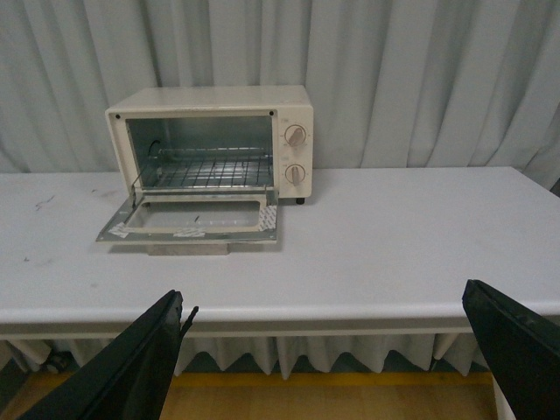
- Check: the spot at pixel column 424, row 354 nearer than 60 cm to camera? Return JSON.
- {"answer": false}
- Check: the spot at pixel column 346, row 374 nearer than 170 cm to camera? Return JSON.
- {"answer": true}
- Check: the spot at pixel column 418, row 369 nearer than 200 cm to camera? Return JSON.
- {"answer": true}
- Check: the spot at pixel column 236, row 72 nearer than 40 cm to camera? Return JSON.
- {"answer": false}
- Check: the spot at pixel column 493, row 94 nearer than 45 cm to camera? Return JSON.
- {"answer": false}
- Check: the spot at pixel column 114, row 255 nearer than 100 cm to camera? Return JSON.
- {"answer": true}
